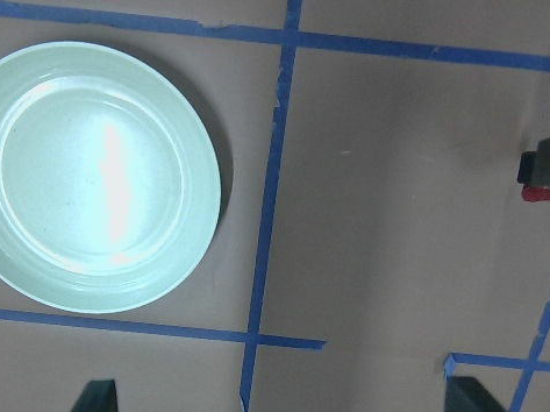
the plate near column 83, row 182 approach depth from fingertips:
0.254 meters
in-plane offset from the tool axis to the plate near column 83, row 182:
0.133 meters to the left and 0.044 meters up
